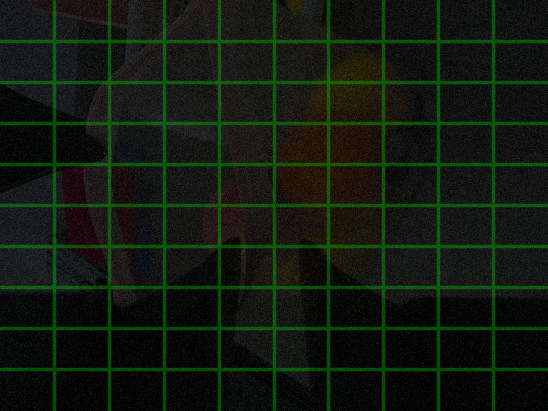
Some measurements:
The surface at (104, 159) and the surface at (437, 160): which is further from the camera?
surface at (437, 160)

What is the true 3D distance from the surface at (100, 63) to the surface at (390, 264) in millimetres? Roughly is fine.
629

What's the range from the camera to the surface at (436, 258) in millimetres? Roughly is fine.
384

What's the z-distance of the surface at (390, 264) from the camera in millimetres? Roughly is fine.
411

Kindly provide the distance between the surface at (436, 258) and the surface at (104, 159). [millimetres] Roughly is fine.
353

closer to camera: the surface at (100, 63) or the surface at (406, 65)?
surface at (406, 65)

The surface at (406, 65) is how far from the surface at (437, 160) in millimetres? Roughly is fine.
112

